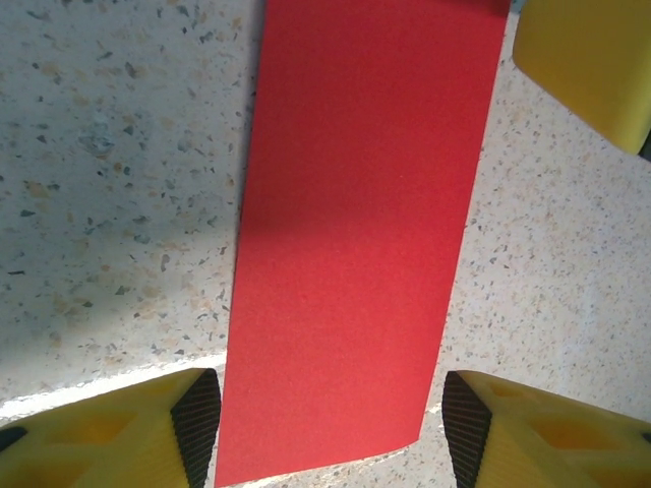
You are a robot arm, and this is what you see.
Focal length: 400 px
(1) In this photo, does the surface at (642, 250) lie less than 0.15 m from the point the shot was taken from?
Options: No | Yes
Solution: No
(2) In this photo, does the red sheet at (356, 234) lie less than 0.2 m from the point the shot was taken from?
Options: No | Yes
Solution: Yes
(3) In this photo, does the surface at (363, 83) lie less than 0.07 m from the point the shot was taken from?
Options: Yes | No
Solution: No
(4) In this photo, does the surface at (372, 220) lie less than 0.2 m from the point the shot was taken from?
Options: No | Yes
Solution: Yes
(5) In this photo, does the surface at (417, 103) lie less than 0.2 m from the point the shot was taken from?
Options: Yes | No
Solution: Yes
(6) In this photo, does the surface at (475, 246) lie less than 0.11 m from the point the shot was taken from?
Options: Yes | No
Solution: No
